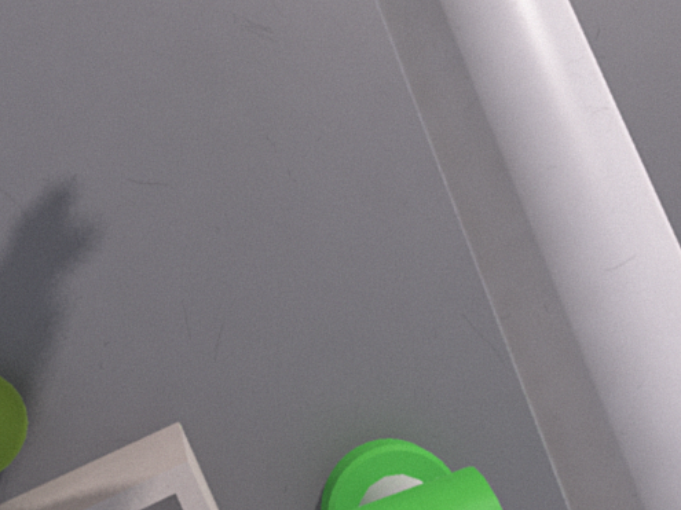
**Is the surface at x=644, y=304 further away from the camera than the surface at x=297, y=41? Answer yes or no.**
no

**Estimate how far from the lens the surface at x=65, y=81 is.**
0.722 m

**Less than 0.46 m between the lens and the surface at x=103, y=446? Answer yes or no.**
no

**Tell me whether the surface at x=413, y=249 is closer to the camera than the surface at x=15, y=450. Answer yes or no.**
no

**How far does the surface at x=318, y=79 lie from the point of view of this shot?**
0.760 m

**Calculate the distance from the surface at x=15, y=450 to the surface at x=413, y=249.**
0.332 m

**Please estimate how far the surface at x=65, y=81 lies from the surface at x=318, y=79.**
0.193 m

